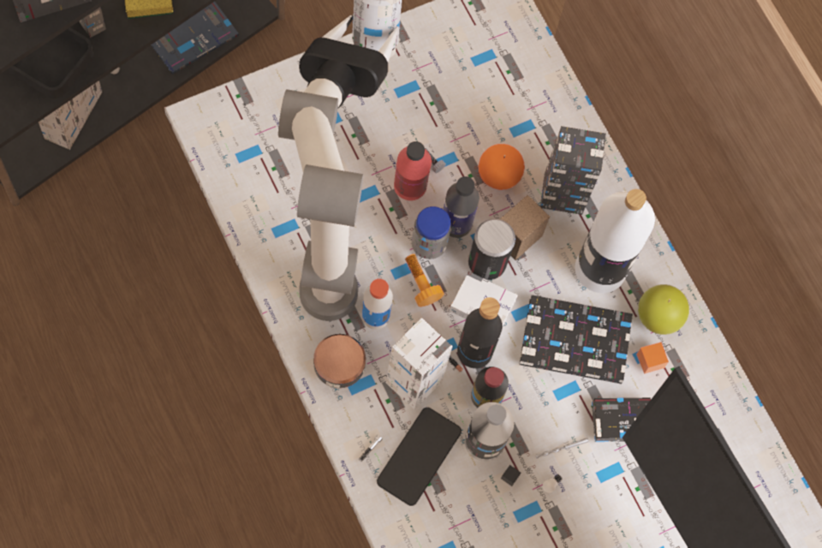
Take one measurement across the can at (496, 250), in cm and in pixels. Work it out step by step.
Real size ≈ 6.2 cm
Opposite edges: (473, 243), (509, 255)
Size in the image = √((509 − 473)² + (255 − 243)²) = 38 px
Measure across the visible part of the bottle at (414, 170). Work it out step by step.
Real size ≈ 5.7 cm
Opposite edges: (395, 168), (429, 173)
Size in the image = √((429 − 395)² + (173 − 168)²) = 34 px
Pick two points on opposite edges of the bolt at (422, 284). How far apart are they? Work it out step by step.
Real size ≈ 9.2 cm
Opposite edges: (408, 255), (432, 303)
Size in the image = √((432 − 408)² + (303 − 255)²) = 54 px
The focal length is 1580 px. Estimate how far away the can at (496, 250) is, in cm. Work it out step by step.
Depth = focal length × real size ÷ size in the image = 1580 × 6.2 ÷ 38 = 257.8 cm
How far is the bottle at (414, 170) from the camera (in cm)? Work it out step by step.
Depth = focal length × real size ÷ size in the image = 1580 × 5.7 ÷ 34 = 264.9 cm
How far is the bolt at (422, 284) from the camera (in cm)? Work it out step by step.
Depth = focal length × real size ÷ size in the image = 1580 × 9.2 ÷ 54 = 269.2 cm
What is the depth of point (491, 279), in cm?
266.1
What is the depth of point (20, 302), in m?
3.499
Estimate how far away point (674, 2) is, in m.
2.680
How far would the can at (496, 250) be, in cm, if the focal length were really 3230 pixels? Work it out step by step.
Depth = focal length × real size ÷ size in the image = 3230 × 6.2 ÷ 38 = 527.0 cm
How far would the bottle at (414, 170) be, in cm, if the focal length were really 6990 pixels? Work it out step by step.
Depth = focal length × real size ÷ size in the image = 6990 × 5.7 ÷ 34 = 1171.9 cm
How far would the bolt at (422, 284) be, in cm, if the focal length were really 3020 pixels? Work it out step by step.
Depth = focal length × real size ÷ size in the image = 3020 × 9.2 ÷ 54 = 514.5 cm
